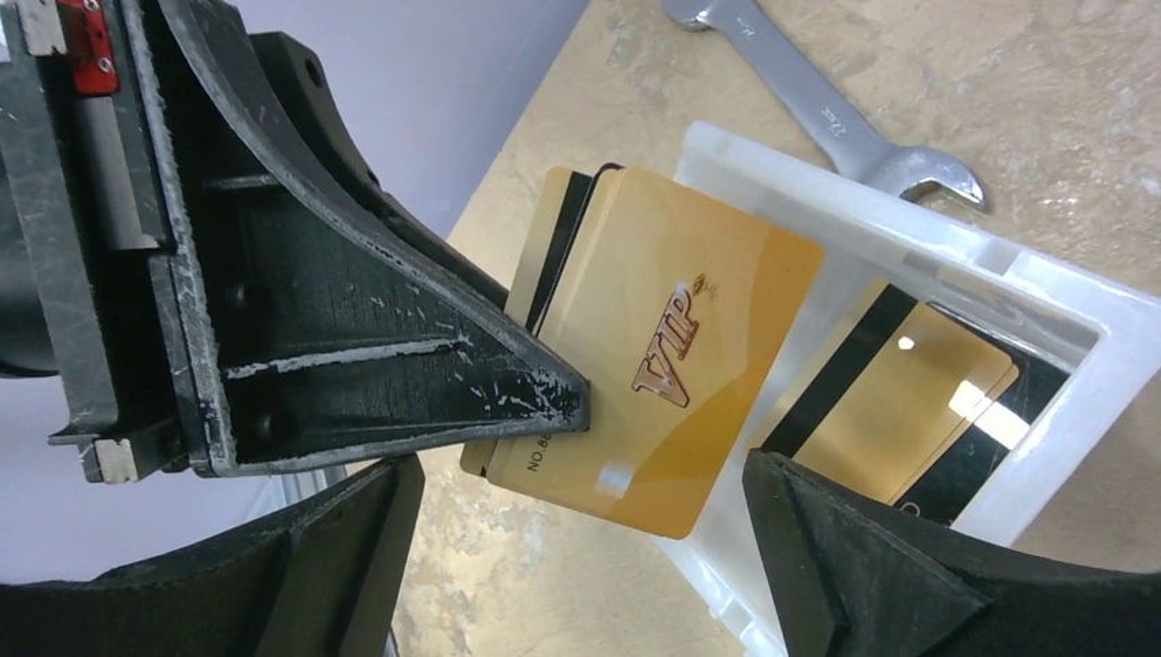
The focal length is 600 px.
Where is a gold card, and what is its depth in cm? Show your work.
Position in the image: (687, 277)
Opposite edges: (593, 513), (717, 202)
Size in pixels = sqrt((717 - 593)^2 + (513 - 202)^2) = 335 px
True size ≈ 8.4 cm
Distance from the camera = focal length * true size / size in pixels = 600 * 8.4 / 335 = 15.0 cm
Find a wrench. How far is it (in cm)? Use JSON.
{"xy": [905, 171], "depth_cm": 22.5}
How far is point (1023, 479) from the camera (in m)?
0.124
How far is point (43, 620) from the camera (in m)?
0.047
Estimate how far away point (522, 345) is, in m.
0.135
